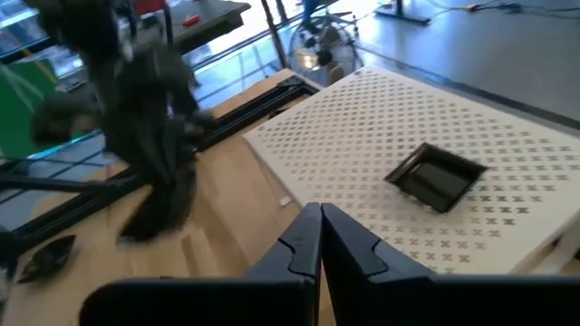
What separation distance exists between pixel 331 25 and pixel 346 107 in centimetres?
215.0

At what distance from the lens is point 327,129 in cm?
37.2

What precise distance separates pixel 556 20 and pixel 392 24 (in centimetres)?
132.6

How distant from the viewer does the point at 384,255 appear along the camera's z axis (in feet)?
0.22

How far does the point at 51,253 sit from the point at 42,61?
2.97 meters

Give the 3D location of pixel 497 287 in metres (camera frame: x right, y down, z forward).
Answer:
(0.024, 0.015, 0.035)

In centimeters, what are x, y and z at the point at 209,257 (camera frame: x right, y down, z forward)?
(-13.7, 15.2, 46.8)

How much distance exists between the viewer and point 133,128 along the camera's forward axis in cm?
28.7

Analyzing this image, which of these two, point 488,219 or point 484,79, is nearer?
point 488,219

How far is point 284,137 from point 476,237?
0.24 meters

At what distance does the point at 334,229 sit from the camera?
0.269ft

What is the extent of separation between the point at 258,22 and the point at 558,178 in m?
3.65

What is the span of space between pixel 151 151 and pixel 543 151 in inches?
14.45

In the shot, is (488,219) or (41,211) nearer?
(488,219)

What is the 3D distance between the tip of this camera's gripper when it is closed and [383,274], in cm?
5.2

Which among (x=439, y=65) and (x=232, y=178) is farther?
(x=439, y=65)

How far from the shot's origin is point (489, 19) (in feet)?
8.26

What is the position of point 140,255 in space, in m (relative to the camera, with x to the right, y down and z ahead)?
(-0.271, 0.163, 0.510)

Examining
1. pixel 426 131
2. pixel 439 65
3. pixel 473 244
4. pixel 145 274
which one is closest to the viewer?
pixel 473 244

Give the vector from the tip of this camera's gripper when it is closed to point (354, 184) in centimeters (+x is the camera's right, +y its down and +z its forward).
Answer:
(4.8, 0.3, 18.3)

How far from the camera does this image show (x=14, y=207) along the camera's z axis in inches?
90.69

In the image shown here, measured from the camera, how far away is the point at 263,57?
332.4 centimetres

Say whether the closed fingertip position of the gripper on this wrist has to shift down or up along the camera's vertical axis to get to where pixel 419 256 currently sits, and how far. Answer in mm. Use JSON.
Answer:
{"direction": "down", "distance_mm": 53}

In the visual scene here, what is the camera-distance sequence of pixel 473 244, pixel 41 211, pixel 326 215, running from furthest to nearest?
pixel 41 211 > pixel 473 244 > pixel 326 215

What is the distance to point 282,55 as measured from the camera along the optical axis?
2.70 m

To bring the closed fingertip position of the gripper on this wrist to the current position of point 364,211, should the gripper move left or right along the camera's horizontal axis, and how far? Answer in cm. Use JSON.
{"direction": "right", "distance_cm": 5.2}

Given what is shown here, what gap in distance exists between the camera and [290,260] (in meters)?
0.06
